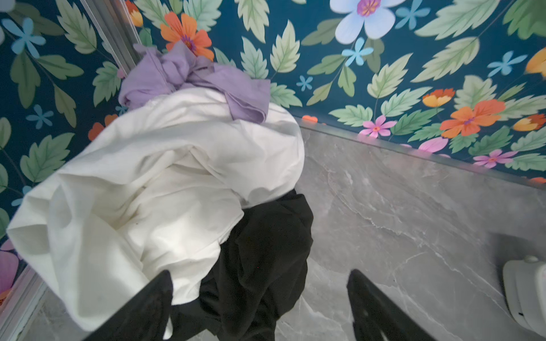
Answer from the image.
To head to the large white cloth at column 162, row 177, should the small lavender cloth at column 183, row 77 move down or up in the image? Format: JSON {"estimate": "down"}
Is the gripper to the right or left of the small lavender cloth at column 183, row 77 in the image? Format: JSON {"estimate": "right"}
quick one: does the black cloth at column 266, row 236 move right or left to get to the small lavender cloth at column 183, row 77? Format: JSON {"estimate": "left"}
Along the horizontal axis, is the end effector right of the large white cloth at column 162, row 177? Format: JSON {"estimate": true}
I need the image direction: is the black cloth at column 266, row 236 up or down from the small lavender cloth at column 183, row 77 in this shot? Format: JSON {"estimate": "down"}
